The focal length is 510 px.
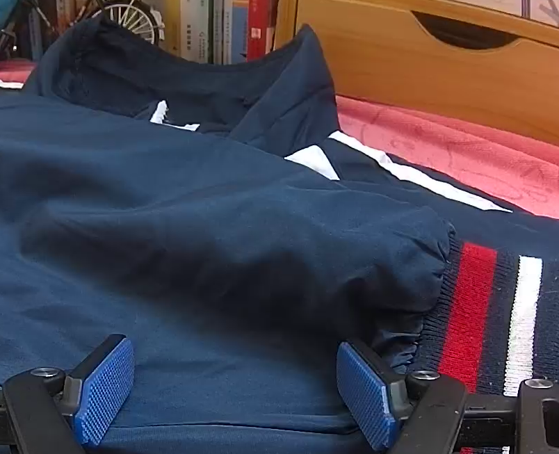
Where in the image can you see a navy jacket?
(87, 224)

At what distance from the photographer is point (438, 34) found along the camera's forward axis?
32.0cm

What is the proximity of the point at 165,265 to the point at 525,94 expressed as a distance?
0.914 ft

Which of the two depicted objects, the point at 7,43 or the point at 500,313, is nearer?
the point at 500,313

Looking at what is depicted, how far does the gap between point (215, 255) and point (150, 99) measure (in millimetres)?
175

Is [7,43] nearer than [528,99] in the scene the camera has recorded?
No

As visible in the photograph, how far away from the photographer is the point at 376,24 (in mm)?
326

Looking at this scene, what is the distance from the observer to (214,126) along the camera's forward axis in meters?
0.291

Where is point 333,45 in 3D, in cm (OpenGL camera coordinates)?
(3.8, 12.4, -34.1)

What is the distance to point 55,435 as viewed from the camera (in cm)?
7.0

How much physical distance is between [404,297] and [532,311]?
4.9 cm

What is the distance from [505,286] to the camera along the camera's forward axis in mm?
173

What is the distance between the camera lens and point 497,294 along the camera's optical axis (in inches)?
6.71

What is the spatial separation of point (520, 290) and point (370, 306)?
0.057 meters

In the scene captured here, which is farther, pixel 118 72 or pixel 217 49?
pixel 217 49

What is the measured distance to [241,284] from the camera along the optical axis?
0.165m

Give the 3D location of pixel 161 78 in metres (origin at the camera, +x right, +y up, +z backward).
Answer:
(-0.076, 0.097, -0.326)

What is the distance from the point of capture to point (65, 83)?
0.284 m
